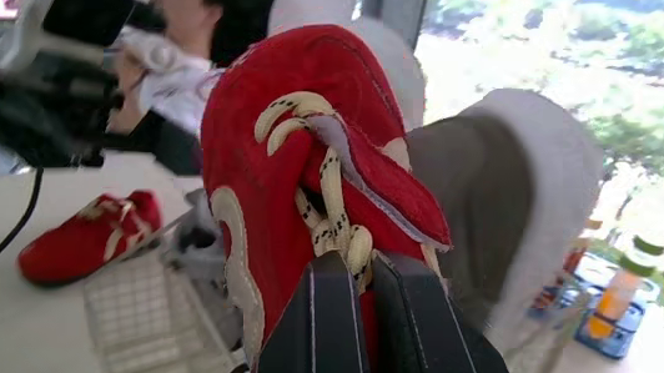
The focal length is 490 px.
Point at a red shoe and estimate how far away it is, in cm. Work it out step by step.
Pixel: (75, 248)
Edge pixels: (27, 279), (153, 197)
Size in the image = √((153 - 27)² + (279 - 197)²) = 150 px
Real size ≈ 16.6 cm
Depth = focal length × real size / size in the image = 490 × 16.6 / 150 = 54.2 cm
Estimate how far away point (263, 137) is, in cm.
12.6
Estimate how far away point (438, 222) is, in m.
0.116
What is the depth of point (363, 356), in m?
0.065
